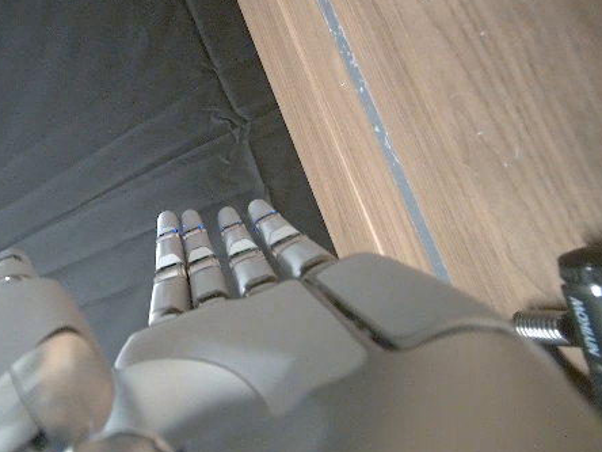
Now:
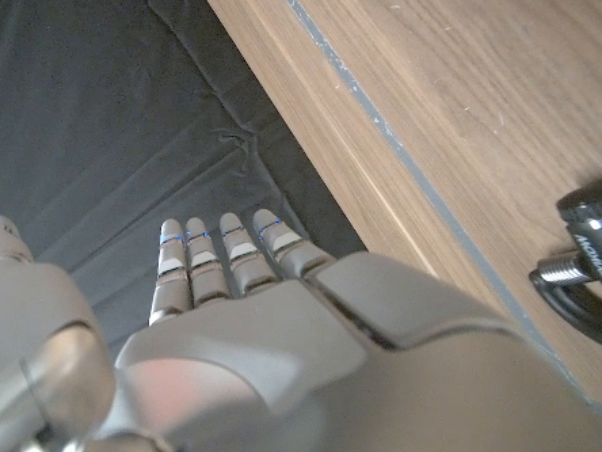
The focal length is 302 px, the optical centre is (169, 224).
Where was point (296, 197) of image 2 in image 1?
[279, 195]
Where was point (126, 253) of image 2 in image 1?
[97, 222]
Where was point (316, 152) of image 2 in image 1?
[308, 153]
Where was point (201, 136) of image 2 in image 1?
[193, 112]
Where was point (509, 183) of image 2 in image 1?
[505, 224]
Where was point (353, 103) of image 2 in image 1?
[356, 106]
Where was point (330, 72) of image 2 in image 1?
[338, 67]
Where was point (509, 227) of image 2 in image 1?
[492, 270]
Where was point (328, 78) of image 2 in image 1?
[335, 73]
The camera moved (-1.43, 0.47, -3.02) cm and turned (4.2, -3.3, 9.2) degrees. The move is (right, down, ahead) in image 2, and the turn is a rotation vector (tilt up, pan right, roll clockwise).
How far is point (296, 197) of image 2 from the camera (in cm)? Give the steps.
Match in image 1: (279, 195)
Lens distortion: small
Corrected for the turn = (279, 195) rotated by (-4.2, 3.3, -9.2) degrees = (294, 198)
Shift in x = 294 − 296 = -2 px, too small to triangulate
Depth by eye ≈ 56.1 cm
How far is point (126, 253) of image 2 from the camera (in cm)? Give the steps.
Match in image 1: (97, 222)
Lens distortion: small
Corrected for the turn = (97, 222) rotated by (-4.2, 3.3, -9.2) degrees = (117, 254)
Shift in x = 117 − 126 = -9 px, too small to triangulate
Depth by eye ≈ 66.4 cm
